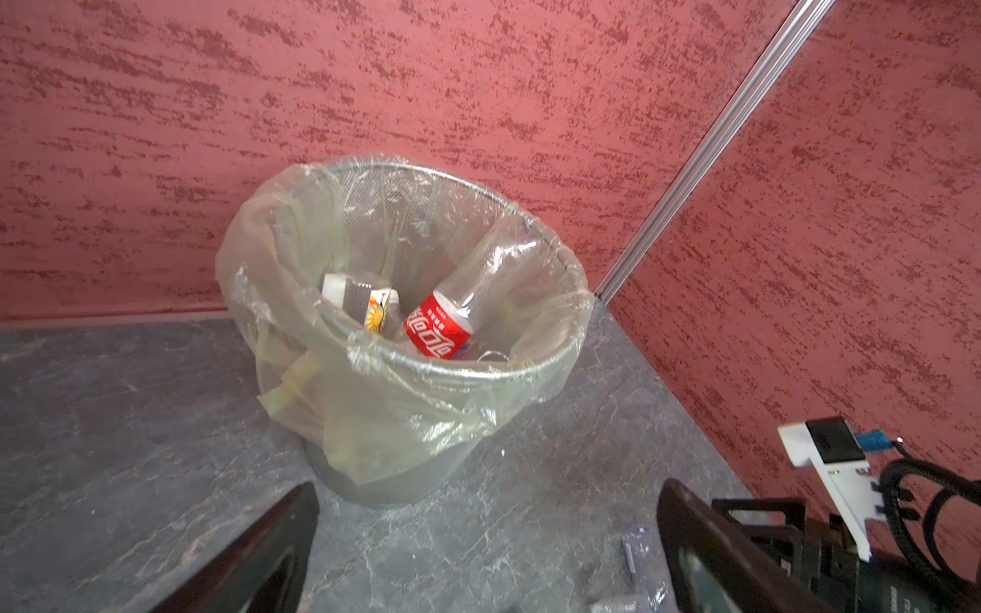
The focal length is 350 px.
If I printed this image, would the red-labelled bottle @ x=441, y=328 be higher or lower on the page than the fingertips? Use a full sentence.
In the image, the red-labelled bottle @ x=441, y=328 appears higher than the fingertips.

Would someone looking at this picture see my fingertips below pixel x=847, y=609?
No.

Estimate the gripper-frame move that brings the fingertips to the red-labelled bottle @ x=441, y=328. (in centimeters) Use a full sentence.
Go 4.3 cm to the left, 8.9 cm down and 24.1 cm forward.

